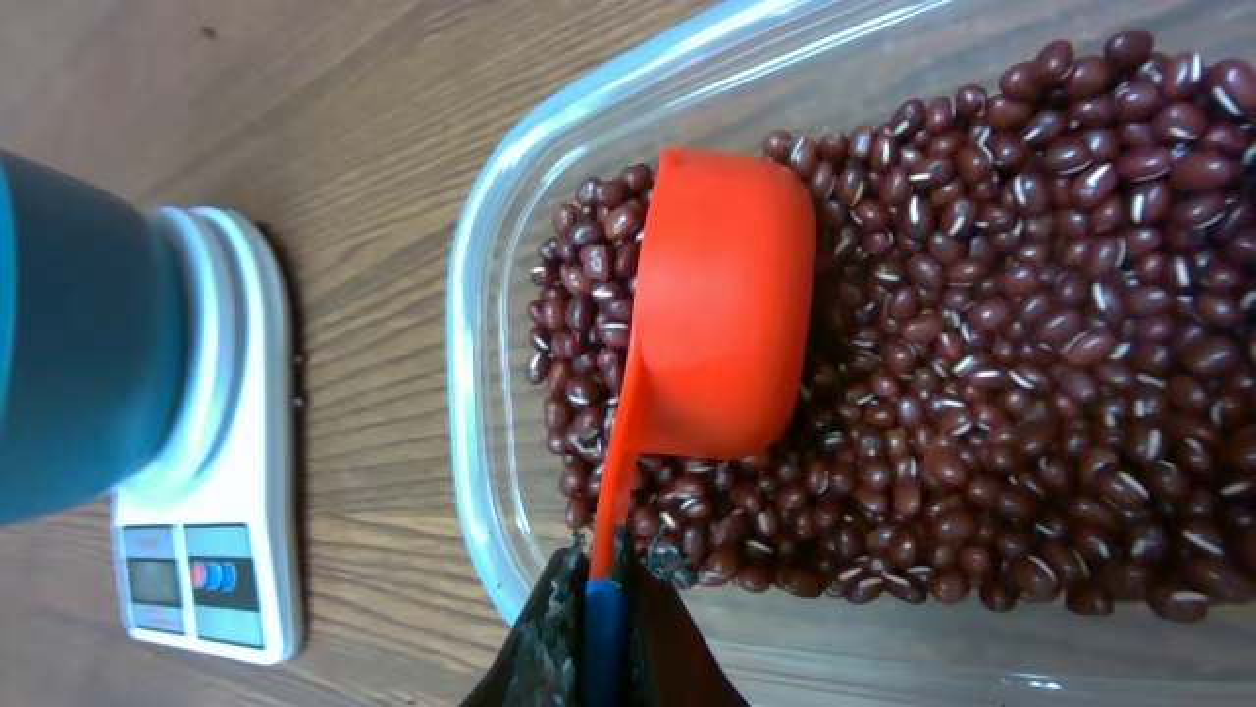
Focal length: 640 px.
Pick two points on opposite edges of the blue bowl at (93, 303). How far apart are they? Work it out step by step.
True size ~ 13.2 cm
Edges: (94, 187), (94, 497)
Apparent size = 497 - 187 = 310 px
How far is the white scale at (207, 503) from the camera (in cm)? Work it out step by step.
True size ~ 21.1 cm
Edges: (195, 210), (209, 653)
Apparent size = sqrt((209 - 195)**2 + (653 - 210)**2) = 443 px
Depth = focal length * true size / apparent size = 640 * 21.1 / 443 = 30.5 cm
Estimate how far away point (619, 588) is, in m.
0.077
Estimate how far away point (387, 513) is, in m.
0.259
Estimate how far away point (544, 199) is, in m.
0.138
